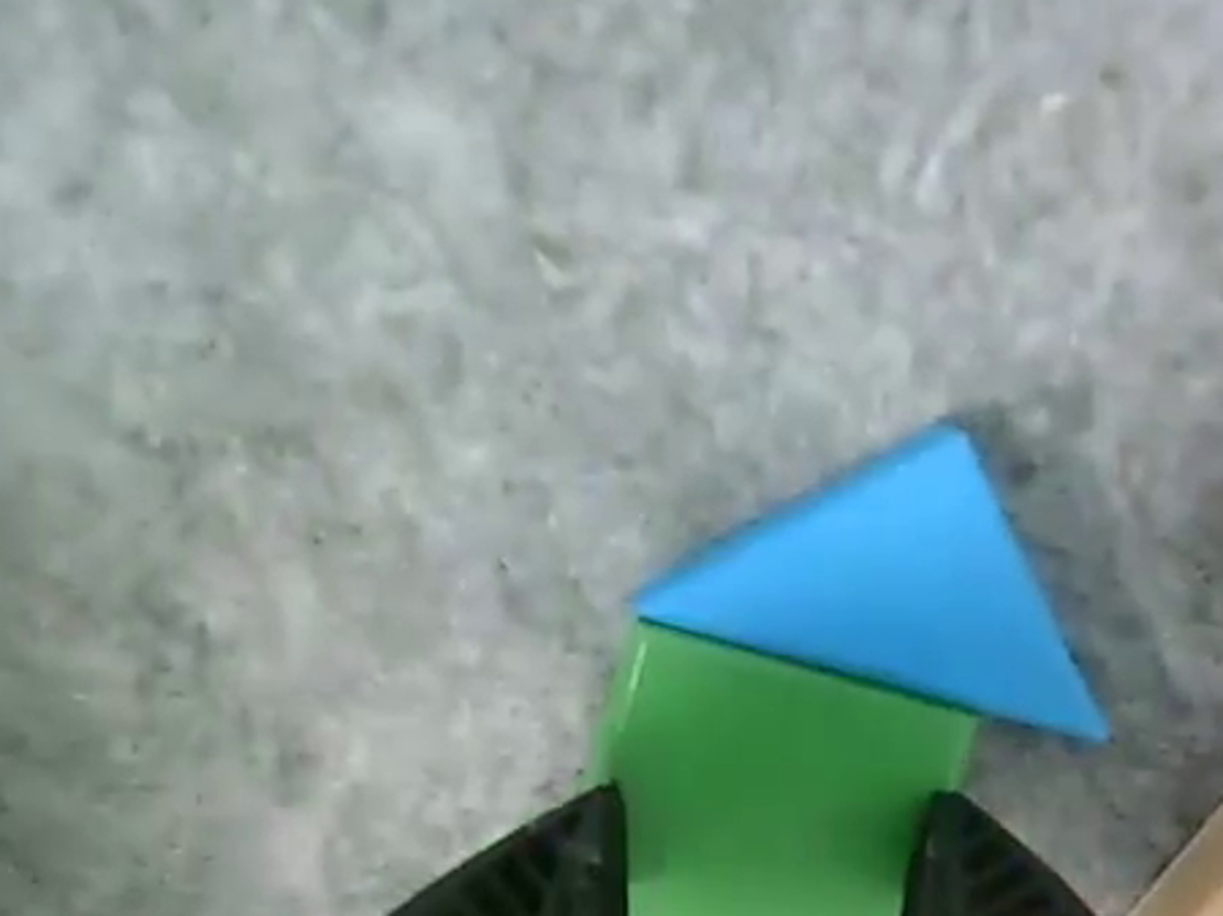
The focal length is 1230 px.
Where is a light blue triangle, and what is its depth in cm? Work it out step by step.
Pixel: (895, 580)
Edges: (869, 679), (938, 425)
Span in the image = sqrt((938 - 869)^2 + (679 - 425)^2) = 263 px
True span: about 2.5 cm
Distance from the camera = focal length * true span / span in the image = 1230 * 2.5 / 263 = 11.7 cm
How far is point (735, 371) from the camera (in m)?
0.118
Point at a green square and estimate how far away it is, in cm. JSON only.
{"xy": [781, 781], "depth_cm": 12.2}
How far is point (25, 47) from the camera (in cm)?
11.4
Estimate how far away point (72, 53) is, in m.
0.113
